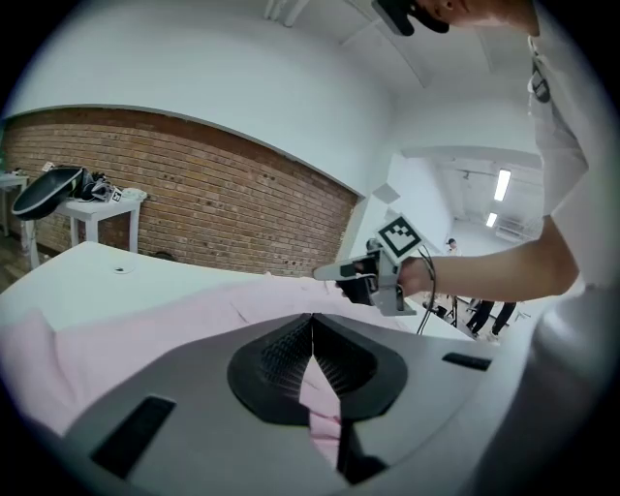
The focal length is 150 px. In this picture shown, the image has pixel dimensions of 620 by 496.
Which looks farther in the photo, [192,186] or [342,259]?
[342,259]

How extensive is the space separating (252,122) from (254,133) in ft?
0.286

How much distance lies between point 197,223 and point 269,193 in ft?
2.170

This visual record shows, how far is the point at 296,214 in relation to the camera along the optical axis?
4.681 ft

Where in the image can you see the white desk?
(97, 266)

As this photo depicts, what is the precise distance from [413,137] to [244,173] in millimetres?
1860

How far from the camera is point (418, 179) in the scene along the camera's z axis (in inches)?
87.30

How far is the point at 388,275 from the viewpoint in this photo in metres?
0.199

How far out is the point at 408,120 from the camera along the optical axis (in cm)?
129.4

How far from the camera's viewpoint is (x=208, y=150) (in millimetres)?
880

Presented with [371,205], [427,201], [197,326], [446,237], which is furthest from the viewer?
[446,237]

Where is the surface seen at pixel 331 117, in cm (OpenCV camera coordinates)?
(20.5, -119.5, 112.8)

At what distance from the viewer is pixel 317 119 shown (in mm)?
1076

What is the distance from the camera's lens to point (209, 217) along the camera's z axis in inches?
40.99

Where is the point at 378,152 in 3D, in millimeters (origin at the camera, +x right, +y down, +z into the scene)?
(836, -1118, 1534)

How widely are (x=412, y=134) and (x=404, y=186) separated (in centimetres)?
91.5

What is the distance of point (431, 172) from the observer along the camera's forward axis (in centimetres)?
245.1

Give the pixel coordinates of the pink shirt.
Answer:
[145,334]

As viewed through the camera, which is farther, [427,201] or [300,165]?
[427,201]
